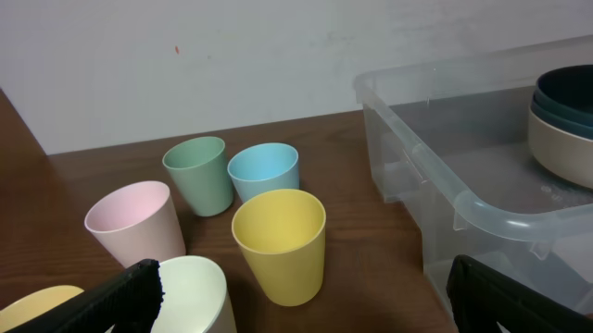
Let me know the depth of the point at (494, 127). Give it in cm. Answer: around 40.1 cm
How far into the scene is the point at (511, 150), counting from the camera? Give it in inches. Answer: around 16.0 in
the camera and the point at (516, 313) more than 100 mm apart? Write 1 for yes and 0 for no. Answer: 0
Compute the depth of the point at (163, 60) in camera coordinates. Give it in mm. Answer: around 536 mm
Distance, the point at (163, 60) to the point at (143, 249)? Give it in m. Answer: around 0.383 m
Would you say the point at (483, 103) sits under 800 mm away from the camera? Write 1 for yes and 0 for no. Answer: 1
